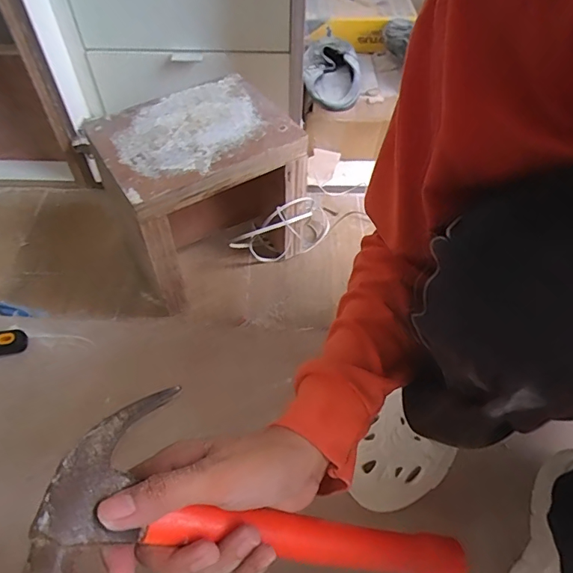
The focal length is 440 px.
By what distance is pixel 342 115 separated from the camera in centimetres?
78.4

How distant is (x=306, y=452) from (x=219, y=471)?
54 mm

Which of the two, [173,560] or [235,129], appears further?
[235,129]

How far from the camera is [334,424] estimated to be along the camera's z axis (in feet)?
0.900

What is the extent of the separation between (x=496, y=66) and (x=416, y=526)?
448mm

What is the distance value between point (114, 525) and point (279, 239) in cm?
60.2

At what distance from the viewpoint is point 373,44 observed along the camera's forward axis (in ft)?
3.102

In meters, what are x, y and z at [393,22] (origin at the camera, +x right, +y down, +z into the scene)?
(0.215, -0.529, 0.888)

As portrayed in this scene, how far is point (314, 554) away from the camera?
264mm

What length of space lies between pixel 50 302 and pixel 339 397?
582mm

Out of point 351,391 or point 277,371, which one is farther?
point 277,371

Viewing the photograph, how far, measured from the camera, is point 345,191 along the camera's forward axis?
2.829 ft

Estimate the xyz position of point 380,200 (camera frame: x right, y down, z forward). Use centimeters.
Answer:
(7.4, -6.7, 34.8)

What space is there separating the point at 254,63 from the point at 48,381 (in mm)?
717

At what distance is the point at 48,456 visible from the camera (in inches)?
20.36

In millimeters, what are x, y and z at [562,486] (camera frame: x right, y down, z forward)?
(255, 185, 409)

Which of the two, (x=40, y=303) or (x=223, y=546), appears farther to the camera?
(x=40, y=303)

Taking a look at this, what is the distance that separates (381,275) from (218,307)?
15.18 inches

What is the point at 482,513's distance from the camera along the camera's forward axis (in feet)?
1.586

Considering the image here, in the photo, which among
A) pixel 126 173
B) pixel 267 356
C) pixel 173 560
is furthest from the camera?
pixel 267 356

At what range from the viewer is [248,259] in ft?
2.485

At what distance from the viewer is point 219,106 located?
0.620m

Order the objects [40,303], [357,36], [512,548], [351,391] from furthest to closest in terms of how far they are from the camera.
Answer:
[357,36], [40,303], [512,548], [351,391]
